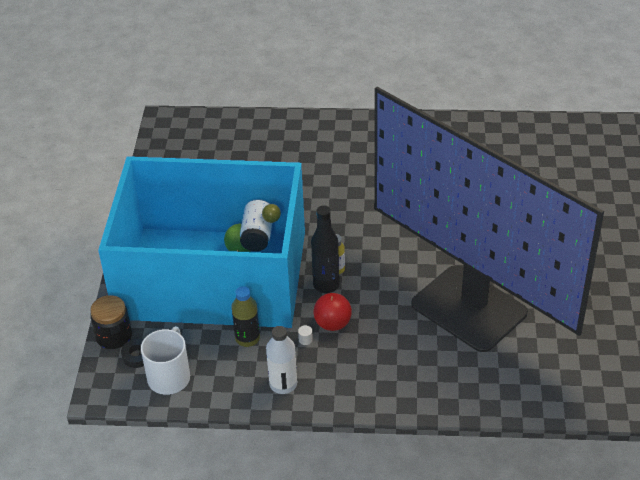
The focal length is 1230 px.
the monitor located at (482, 227) observed depth: 2.52 m
the ball located at (271, 213) camera range: 2.74 m
far object the spot at (238, 246) vs the spot at (28, 68): the spot at (28, 68)
depth at the bottle located at (245, 318): 2.60 m
the spot at (570, 220) z distance from camera: 2.32 m
deeper of the spot at (58, 125) and the spot at (236, 211): the spot at (58, 125)
the jar located at (110, 322) z-depth: 2.61 m
